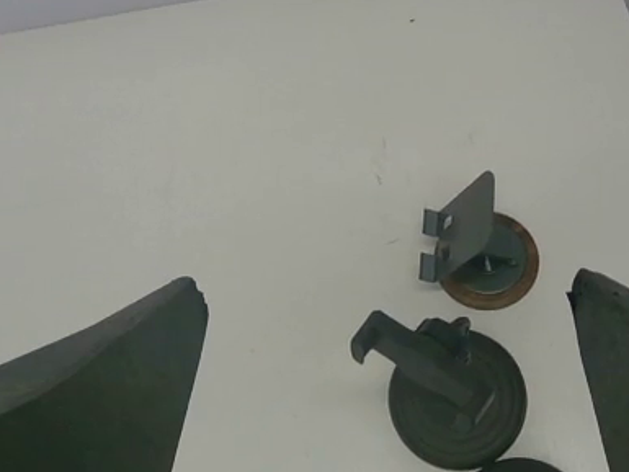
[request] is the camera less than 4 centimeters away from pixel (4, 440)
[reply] Nope.
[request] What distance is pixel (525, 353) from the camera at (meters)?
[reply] Pixel (525, 353) sits about 0.526 meters away.
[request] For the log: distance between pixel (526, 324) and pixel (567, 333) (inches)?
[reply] 1.4 inches or so.
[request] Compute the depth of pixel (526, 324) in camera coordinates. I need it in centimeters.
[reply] The camera is 53.6 centimeters from pixel (526, 324).
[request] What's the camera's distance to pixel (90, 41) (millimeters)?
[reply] 780 millimeters, roughly.
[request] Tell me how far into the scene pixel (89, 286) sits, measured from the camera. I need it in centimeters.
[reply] Estimated at 64.3 centimeters.
